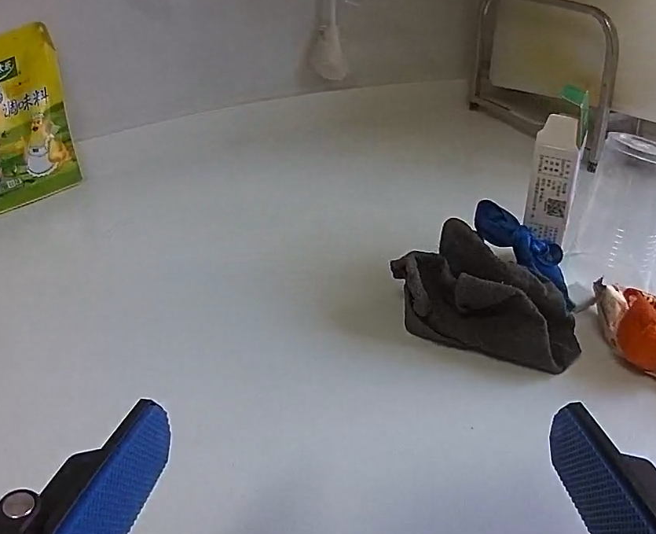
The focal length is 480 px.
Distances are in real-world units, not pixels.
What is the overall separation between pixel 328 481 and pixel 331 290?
13.2cm

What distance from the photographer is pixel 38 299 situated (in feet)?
0.978

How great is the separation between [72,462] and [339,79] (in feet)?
1.715

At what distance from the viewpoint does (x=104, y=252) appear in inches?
13.56

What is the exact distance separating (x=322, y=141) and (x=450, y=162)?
0.458 ft

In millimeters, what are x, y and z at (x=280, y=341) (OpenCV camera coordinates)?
(-26, 41, 261)

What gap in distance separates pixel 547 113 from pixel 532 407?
0.399 meters

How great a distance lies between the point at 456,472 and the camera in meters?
0.189

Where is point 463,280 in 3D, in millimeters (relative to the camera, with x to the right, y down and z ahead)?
(66, 7, 230)

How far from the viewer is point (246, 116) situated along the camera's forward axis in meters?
0.507

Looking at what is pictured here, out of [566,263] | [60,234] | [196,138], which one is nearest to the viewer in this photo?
[566,263]

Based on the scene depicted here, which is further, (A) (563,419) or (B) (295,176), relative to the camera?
(B) (295,176)

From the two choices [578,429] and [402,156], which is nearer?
[578,429]

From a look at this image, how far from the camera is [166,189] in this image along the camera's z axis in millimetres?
427

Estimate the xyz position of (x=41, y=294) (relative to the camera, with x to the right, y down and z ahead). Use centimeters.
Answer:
(-20.7, 1.9, 30.3)

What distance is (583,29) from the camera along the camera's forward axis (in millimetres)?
393

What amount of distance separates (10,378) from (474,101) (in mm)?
594

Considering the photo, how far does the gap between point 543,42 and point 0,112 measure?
0.578 m

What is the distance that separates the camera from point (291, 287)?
30.0 cm

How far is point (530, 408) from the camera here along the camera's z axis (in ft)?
0.700

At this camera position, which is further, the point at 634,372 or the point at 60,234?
the point at 60,234

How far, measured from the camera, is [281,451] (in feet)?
0.666

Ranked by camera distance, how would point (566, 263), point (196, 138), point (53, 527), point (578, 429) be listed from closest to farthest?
point (53, 527)
point (578, 429)
point (566, 263)
point (196, 138)
